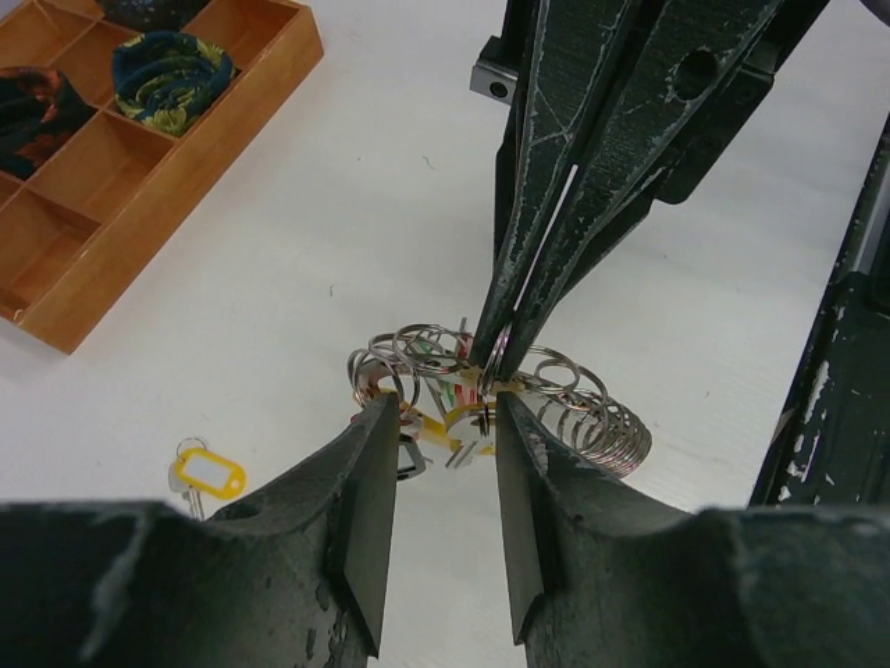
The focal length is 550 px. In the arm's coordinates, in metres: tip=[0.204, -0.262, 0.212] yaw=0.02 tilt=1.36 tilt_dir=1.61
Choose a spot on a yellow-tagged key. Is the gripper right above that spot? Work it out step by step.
Yellow-tagged key: at (210, 472)
Where the gripper would land: (448, 417)
Gap right in the image ≈ -0.167 m
Gap up in the image ≈ 0.028 m (measured parallel to the ground, though from here the point appears below the landing spot)
Image right, in the arm's axes = (cos(yaw), sin(yaw)) = (cos(0.02), sin(0.02)) = (1.000, 0.020)
Image up, in the arm's axes = (-sin(yaw), cos(yaw)) = (-0.020, 1.000)
Move = gap right · image right + gap up · image up = -0.167 · (1.000, 0.020) + 0.028 · (-0.020, 1.000) = (-0.168, 0.025) m
Target = tip + move = (0.204, -0.262) + (-0.168, 0.025) = (0.036, -0.237) m
Length of the move = √((-0.168)² + 0.025²) = 0.170 m
Lined up (within 0.02 m)? 0.170 ≥ 0.02, so no
